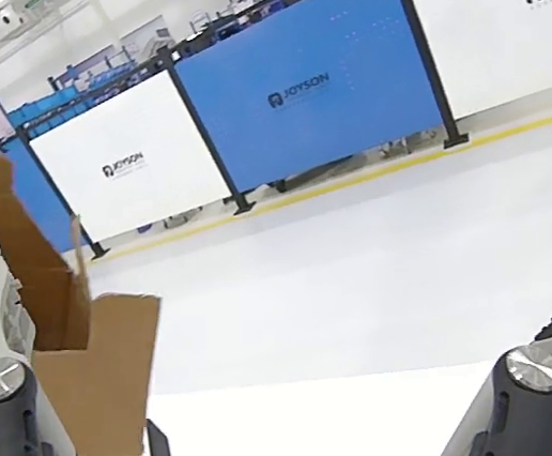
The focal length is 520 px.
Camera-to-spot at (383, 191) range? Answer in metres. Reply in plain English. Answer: Its depth is about 2.73 meters.
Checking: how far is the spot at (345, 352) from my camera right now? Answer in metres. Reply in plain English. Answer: About 1.71 meters from the camera.
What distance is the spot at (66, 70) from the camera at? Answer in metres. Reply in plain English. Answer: It's 4.84 meters away.
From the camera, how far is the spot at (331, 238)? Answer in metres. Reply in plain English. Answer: 2.54 meters from the camera.
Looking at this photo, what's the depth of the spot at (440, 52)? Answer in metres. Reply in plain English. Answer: It's roughly 2.59 meters from the lens.
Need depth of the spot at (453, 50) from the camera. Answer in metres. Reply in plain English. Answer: I'd estimate 2.56 meters.
